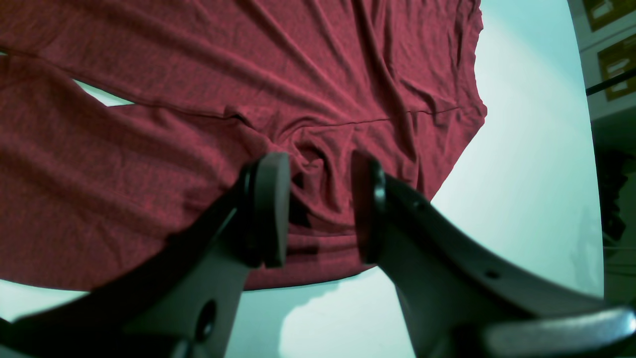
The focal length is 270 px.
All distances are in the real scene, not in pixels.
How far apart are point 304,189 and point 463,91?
272 millimetres

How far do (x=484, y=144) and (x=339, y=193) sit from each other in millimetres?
241

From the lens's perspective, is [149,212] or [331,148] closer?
[149,212]

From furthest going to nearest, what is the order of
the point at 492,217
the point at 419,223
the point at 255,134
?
the point at 492,217, the point at 255,134, the point at 419,223

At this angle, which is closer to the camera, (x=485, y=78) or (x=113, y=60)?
(x=113, y=60)

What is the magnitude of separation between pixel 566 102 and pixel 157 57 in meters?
0.659

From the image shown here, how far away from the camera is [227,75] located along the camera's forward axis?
0.704 ft

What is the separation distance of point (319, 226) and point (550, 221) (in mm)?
382

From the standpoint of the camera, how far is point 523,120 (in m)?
0.415

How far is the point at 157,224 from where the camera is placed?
17.2 cm

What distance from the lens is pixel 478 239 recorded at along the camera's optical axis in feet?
1.017

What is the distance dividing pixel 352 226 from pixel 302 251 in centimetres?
4.9

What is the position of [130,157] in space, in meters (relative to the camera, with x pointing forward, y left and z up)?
(0.172, 0.120, 0.014)

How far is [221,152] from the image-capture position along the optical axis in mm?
198

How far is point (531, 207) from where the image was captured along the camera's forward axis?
37.7 cm

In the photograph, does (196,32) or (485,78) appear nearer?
(196,32)

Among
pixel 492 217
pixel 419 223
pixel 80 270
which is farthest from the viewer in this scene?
pixel 492 217

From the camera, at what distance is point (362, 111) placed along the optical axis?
0.267m

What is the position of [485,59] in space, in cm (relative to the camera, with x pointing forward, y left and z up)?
(39.7, -24.4, 17.5)

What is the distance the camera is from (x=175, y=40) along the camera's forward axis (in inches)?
7.86

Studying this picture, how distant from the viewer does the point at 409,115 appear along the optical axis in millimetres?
287

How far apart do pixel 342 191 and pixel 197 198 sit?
0.114 m

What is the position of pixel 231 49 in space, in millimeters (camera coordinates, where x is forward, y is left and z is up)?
(221, 71, 105)
